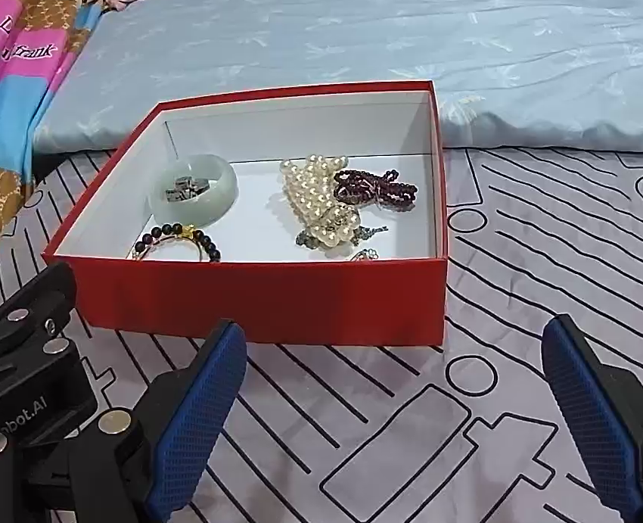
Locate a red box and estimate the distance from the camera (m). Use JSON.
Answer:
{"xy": [271, 295], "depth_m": 0.226}

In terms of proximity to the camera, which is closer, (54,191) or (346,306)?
(346,306)

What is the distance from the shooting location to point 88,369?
0.864 ft

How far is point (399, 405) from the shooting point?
22.1 centimetres

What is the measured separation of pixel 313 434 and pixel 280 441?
17mm

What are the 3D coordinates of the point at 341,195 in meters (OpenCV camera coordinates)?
(0.014, -0.046, 0.327)

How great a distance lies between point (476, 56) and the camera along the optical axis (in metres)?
0.405

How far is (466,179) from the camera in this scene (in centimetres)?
33.0

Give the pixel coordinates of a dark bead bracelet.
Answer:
(180, 240)

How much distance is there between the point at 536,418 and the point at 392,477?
7.4 centimetres

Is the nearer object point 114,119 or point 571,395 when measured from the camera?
point 571,395

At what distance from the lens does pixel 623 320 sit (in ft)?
0.728

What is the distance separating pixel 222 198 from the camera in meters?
0.340

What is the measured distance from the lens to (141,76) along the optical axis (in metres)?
0.477

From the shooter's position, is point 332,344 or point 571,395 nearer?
point 571,395

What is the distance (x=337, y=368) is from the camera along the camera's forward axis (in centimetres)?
24.1

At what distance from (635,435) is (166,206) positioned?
322 millimetres

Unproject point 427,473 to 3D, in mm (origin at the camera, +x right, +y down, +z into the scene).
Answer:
(44, 98, 195)

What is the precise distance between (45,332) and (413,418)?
167 millimetres

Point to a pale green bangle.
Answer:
(195, 189)
